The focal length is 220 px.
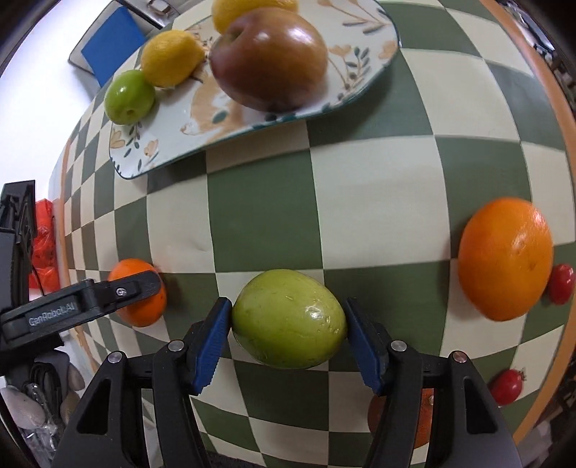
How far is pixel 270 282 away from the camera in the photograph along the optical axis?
0.345 ft

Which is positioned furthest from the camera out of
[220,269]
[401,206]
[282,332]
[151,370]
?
[220,269]

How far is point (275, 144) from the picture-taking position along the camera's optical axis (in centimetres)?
15.2

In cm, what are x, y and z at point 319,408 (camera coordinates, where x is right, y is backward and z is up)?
(3.0, -15.9, -14.8)

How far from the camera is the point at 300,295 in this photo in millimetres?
98

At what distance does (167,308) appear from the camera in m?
0.207

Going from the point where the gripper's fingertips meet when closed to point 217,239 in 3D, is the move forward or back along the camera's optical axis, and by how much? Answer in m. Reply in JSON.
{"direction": "forward", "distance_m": 0.046}

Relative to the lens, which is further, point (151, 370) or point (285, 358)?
point (285, 358)

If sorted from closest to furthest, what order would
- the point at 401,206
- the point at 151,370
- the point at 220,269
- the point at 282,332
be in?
the point at 151,370 < the point at 282,332 < the point at 401,206 < the point at 220,269

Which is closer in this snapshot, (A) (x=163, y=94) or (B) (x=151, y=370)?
(B) (x=151, y=370)

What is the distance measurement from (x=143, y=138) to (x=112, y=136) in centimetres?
5.4

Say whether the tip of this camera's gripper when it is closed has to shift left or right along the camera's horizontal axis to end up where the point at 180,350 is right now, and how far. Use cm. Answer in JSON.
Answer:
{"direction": "left", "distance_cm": 4.3}

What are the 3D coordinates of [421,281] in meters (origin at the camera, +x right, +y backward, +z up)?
(0.089, -0.126, -0.025)

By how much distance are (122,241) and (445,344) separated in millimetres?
354

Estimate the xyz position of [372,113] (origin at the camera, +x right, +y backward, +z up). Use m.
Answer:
(0.060, -0.126, 0.090)

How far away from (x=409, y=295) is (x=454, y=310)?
40mm

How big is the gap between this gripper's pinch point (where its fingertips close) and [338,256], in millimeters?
46

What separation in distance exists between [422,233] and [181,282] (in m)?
0.206

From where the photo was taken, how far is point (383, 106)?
12.2cm

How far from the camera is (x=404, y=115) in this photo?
0.118 metres

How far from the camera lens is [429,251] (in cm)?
12.3

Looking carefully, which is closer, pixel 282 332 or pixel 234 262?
pixel 282 332

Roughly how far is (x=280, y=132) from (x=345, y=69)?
69 millimetres

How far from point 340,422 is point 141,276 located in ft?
0.730

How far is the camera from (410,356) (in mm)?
66

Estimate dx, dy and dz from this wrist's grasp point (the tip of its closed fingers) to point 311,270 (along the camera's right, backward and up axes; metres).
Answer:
(0.016, -0.022, 0.018)

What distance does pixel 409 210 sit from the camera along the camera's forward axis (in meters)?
0.125
